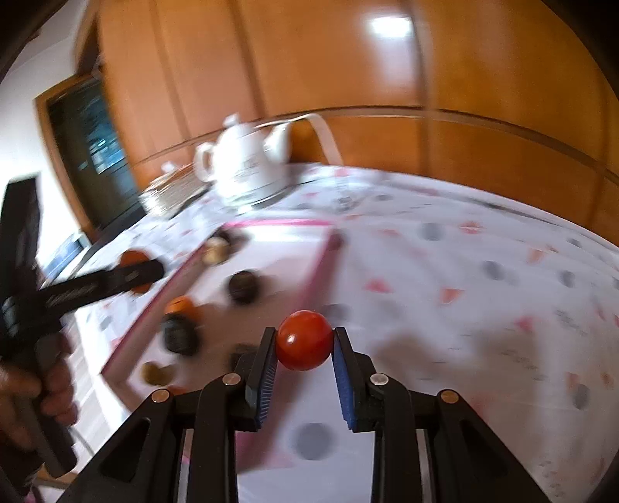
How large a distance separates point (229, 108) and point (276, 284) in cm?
55.6

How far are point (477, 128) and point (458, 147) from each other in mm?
57

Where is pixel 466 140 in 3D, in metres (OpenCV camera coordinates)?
(0.287, -0.230, 0.301)

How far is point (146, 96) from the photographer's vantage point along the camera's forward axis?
2.096 feet

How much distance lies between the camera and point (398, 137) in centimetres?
37.7

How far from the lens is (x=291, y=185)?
0.513 m

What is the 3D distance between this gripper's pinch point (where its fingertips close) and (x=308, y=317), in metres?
0.020

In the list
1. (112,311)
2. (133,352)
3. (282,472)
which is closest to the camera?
(282,472)

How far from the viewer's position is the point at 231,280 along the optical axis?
26.1cm

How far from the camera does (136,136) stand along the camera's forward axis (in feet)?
2.870

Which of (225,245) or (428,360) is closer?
(428,360)

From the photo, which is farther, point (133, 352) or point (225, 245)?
point (225, 245)

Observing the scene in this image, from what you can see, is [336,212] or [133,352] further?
[336,212]

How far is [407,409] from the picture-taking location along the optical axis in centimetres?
6.1

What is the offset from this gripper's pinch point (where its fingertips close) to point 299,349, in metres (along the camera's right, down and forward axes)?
(-0.003, 0.000, -0.023)

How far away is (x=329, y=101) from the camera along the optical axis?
1.292 feet

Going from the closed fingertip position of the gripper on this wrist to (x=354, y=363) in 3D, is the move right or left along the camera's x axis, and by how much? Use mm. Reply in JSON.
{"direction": "right", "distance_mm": 19}

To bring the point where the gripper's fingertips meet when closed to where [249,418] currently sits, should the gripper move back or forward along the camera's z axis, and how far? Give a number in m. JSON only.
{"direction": "back", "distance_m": 0.063}

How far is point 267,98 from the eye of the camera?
1.496ft

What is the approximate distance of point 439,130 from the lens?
323 mm

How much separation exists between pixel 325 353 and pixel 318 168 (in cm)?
45.2

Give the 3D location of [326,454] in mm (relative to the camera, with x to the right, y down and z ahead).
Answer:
(16, 134, 135)

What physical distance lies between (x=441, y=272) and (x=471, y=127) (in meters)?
0.283

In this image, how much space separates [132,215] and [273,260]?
2.601 ft

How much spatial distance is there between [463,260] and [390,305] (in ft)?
0.418

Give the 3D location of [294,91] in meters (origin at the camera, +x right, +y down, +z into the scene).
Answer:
(-0.021, -0.388, 0.412)

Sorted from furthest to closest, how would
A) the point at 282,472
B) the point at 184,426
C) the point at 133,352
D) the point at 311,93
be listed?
1. the point at 311,93
2. the point at 133,352
3. the point at 282,472
4. the point at 184,426
